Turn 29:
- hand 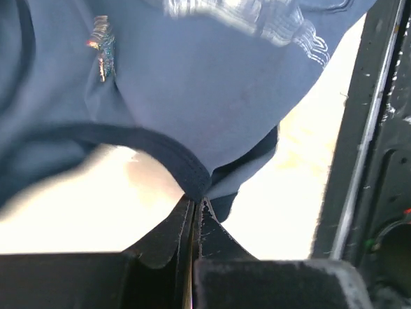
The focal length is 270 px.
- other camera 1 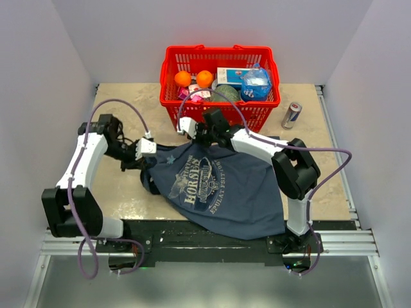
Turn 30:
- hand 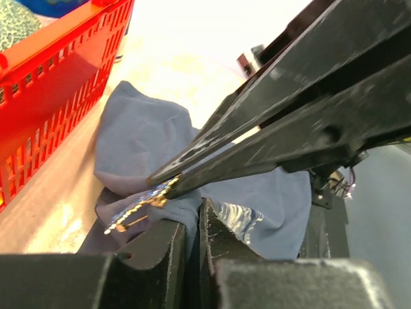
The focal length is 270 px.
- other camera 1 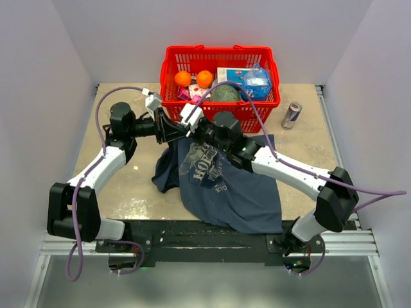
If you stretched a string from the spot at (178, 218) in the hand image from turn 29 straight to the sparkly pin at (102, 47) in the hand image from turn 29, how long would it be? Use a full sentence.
The estimated distance from the sparkly pin at (102, 47) in the hand image from turn 29 to the spot at (178, 218) in the hand image from turn 29 is 7.1 inches.

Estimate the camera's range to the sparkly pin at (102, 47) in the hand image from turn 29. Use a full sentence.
The distance from the camera to the sparkly pin at (102, 47) in the hand image from turn 29 comes out to 8.9 inches.

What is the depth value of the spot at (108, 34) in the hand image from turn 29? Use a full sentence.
The distance between the lens and the spot at (108, 34) in the hand image from turn 29 is 8.8 inches.

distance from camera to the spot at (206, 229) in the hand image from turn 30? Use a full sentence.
Looking through the camera, the spot at (206, 229) in the hand image from turn 30 is about 3.7 inches away.

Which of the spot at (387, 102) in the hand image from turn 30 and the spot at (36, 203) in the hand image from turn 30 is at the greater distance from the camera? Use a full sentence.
Between the spot at (36, 203) in the hand image from turn 30 and the spot at (387, 102) in the hand image from turn 30, the one that lies farther from the camera is the spot at (36, 203) in the hand image from turn 30.

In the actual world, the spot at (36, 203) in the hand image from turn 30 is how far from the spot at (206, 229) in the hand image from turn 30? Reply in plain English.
Straight-line distance, the spot at (36, 203) in the hand image from turn 30 to the spot at (206, 229) in the hand image from turn 30: 13.5 inches.

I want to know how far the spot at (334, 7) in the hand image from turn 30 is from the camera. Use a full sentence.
From the lens, the spot at (334, 7) in the hand image from turn 30 is about 3.6 inches away.

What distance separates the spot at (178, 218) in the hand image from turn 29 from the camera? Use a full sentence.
The scene depth at the spot at (178, 218) in the hand image from turn 29 is 4.2 inches.

